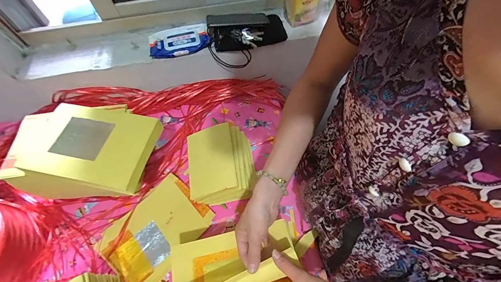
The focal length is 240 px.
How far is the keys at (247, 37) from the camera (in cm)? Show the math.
Edges: (231, 31), (261, 40)
Actual size ≈ 8.8 cm
Apparent size = √((261 − 231)² + (40 − 31)²) = 31 px
Depth = focal length × actual size ÷ apparent size = 240 × 8.8 ÷ 31 = 68.1 cm
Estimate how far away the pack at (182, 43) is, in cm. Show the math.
Edges: (150, 48), (209, 36)
Actual size ≈ 17.3 cm
Apparent size = √((209 − 150)² + (48 − 36)²) = 60 px
Depth = focal length × actual size ÷ apparent size = 240 × 17.3 ÷ 60 = 69.2 cm
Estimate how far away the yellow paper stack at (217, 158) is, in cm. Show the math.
Edges: (222, 122), (222, 204)
Actual size ≈ 19.8 cm
Apparent size = 204 − 122 = 82 px
Depth = focal length × actual size ÷ apparent size = 240 × 19.8 ÷ 82 = 58.0 cm
